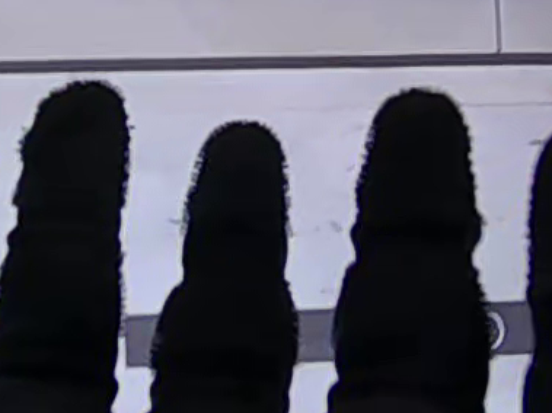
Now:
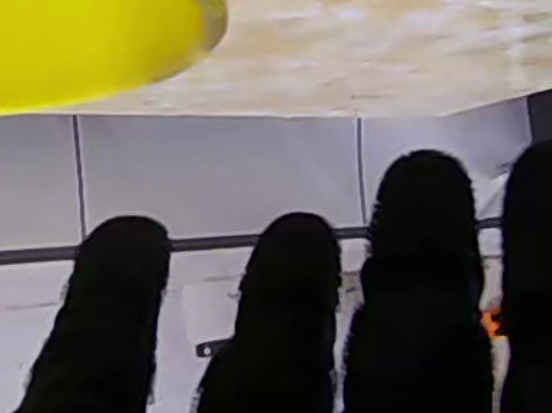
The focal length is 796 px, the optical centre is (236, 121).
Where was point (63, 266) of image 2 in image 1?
[487, 67]
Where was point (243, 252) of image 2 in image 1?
out of view
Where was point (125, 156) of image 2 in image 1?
out of view
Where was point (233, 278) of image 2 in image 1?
out of view
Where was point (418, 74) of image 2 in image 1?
out of view
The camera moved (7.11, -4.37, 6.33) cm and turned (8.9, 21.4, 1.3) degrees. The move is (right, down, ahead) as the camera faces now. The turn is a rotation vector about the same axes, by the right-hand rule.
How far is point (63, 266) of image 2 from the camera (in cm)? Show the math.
In image 1: (487, 67)
Lens distortion: small
Without the rotation = (487, 67) rotated by (-8.9, -21.4, -1.3) degrees = (181, 190)
Disparity in x = 181 - 63 = 118 px
Pixels from centre = 181 - 236 = -55 px
Depth = (focal length * move right - pixels from centre * move ahead) / disparity = (796 * 7.11 - (-55) * 6.33) / 118 = (5659.56 - (-348.15)) / 118 = 6007.71 / 118 = 50.9 cm
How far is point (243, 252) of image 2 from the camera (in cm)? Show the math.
In image 1: out of view, so can't triangulate
Depth by eye: about 55.9 cm
